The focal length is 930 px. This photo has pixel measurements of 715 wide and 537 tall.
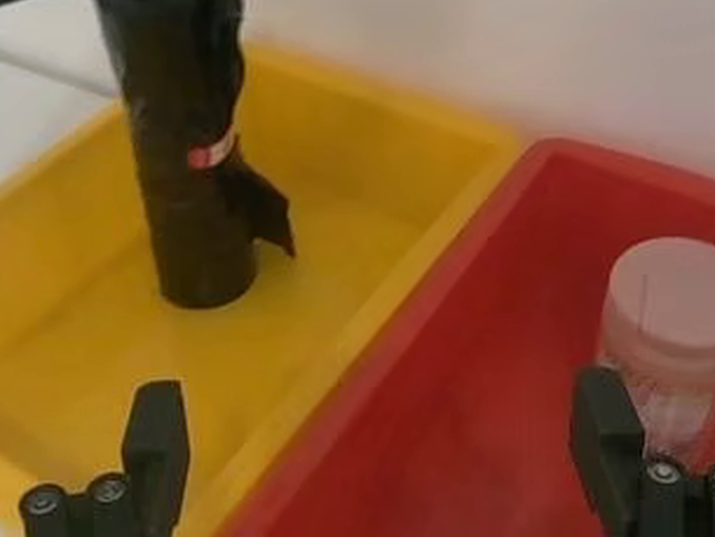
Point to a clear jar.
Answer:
[683, 327]

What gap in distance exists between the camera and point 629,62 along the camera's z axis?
0.390 m

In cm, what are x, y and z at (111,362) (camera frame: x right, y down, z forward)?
(-10.9, 4.1, 41.1)

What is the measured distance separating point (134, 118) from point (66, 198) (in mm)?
80

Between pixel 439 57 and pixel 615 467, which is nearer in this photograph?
pixel 615 467

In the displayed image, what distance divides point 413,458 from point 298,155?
179mm

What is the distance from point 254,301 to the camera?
1.417 feet

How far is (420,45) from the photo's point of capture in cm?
43.9

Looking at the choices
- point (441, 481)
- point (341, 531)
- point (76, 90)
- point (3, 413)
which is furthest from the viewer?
point (76, 90)

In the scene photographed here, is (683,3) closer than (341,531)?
No

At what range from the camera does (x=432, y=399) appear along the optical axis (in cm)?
36.5

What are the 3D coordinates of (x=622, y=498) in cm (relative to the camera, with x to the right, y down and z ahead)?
(4.3, 3.7, 15.4)

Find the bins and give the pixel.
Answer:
(57, 270)

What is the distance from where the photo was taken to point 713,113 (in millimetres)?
385

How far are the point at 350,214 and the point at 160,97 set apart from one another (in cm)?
14.8

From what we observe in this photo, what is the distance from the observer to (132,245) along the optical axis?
1.501 feet

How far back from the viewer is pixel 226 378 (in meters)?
0.402

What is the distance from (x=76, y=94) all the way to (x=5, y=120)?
0.045m

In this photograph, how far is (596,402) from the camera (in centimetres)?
16.7
